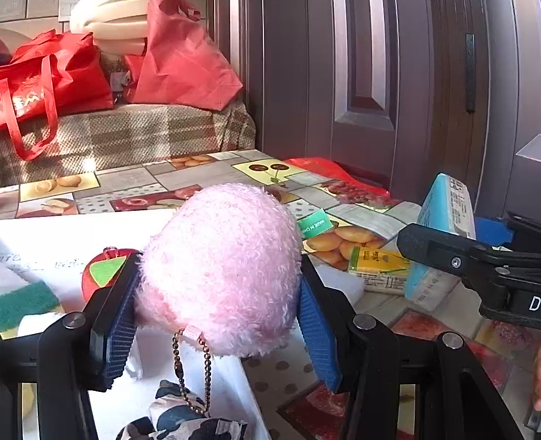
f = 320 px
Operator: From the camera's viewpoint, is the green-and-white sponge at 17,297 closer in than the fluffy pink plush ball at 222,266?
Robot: No.
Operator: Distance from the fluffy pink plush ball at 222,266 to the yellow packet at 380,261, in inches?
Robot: Roughly 9.3 in in a straight line.
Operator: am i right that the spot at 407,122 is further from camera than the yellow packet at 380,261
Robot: Yes.
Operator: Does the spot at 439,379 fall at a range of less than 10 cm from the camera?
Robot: Yes.
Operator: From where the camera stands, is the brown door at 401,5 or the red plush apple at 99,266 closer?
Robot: That's the red plush apple.
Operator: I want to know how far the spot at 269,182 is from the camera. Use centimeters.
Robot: The spot at 269,182 sits about 57.1 cm away.
